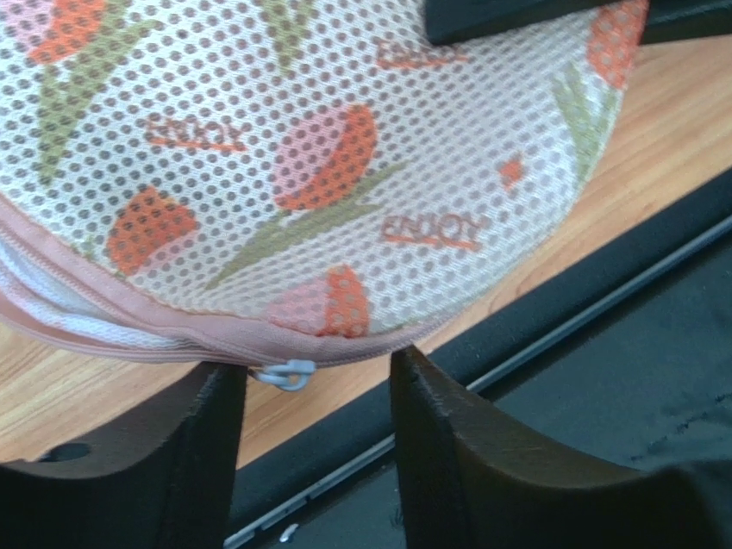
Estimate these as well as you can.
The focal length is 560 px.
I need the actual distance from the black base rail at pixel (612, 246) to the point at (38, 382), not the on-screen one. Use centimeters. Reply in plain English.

20.8 centimeters or so.

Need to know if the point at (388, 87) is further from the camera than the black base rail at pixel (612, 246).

No

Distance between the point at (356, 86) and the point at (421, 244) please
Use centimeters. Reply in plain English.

Straight line: 3.8 centimeters.

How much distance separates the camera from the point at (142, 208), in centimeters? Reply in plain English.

The camera is 12.8 centimeters from the point at (142, 208).

